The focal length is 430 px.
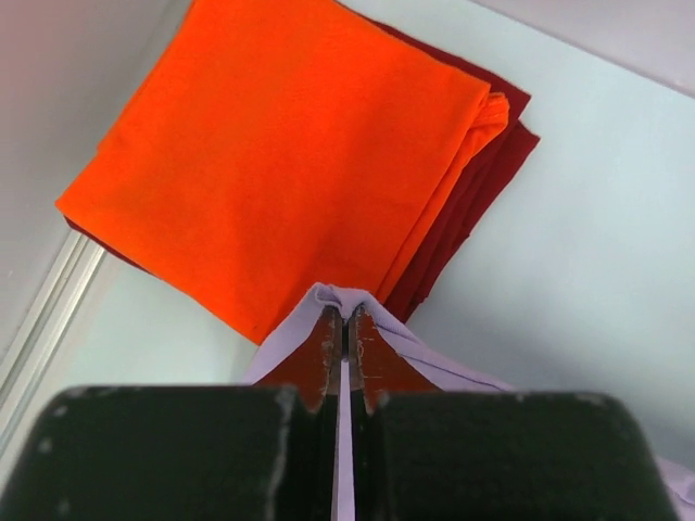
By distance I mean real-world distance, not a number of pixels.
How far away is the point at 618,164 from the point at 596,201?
0.03 m

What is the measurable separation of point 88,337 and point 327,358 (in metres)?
0.28

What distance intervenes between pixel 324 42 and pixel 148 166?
0.14m

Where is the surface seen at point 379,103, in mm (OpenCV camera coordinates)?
(19, -95, 257)

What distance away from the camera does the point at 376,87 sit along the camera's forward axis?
258 mm

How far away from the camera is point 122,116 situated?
27.7cm

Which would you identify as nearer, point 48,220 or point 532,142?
point 532,142

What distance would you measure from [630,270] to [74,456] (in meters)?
0.33

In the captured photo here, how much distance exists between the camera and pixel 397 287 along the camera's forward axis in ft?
0.86

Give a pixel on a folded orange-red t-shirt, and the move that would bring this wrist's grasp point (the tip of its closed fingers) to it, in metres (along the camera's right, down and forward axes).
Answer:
(283, 152), offset (-0.038, -0.084, 0.110)

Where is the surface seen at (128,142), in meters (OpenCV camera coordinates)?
(-0.142, -0.075, 0.271)

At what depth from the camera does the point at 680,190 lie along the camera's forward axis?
0.28m

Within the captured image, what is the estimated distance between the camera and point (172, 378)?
291mm

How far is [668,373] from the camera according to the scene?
10.73 inches

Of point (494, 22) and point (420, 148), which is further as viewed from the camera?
point (494, 22)

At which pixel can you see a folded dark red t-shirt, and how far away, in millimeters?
(478,175), 269 millimeters

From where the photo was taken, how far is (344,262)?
256mm

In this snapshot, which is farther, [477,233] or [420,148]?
[477,233]

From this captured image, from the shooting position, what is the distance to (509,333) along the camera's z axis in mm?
280
